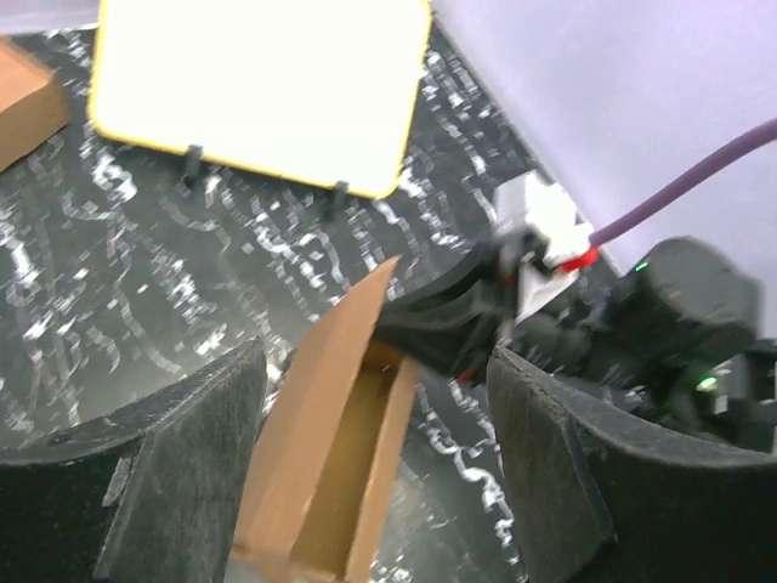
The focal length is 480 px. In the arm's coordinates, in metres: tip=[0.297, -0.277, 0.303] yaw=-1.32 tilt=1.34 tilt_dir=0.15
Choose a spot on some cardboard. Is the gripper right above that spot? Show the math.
Cardboard: at (330, 395)
Spot straight below the gripper: (233, 455)
Error right in the picture: about 0.029 m
Error up in the picture: about 0.019 m
Picture right, in the arm's axes = (cos(yaw), sin(yaw)) = (cos(-1.32), sin(-1.32)) = (0.248, -0.969)
Picture up, in the arm's axes = (-sin(yaw), cos(yaw)) = (0.969, 0.248)
Move = error right * picture right + error up * picture up = 0.029 * (0.248, -0.969) + 0.019 * (0.969, 0.248) = (0.026, -0.023) m
Goal = tip + move = (0.297, -0.277) + (0.026, -0.023) = (0.323, -0.300) m
Distance to move = sqrt(0.026^2 + (-0.023)^2) = 0.035 m
Lined up (within 0.02 m)? 0.035 >= 0.02, so no
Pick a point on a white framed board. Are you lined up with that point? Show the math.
White framed board: at (298, 90)
Spot straight below the gripper: (233, 455)
Error right in the picture: about 0.004 m
Error up in the picture: about 0.339 m
Picture right, in the arm's axes = (cos(yaw), sin(yaw)) = (cos(-1.32), sin(-1.32)) = (0.248, -0.969)
Picture up, in the arm's axes = (-sin(yaw), cos(yaw)) = (0.969, 0.248)
Move = error right * picture right + error up * picture up = 0.004 * (0.248, -0.969) + 0.339 * (0.969, 0.248) = (0.329, 0.080) m
Goal = tip + move = (0.297, -0.277) + (0.329, 0.080) = (0.626, -0.197) m
Distance to move = sqrt(0.329^2 + 0.080^2) = 0.339 m
Lined up (within 0.02 m)? 0.339 >= 0.02, so no
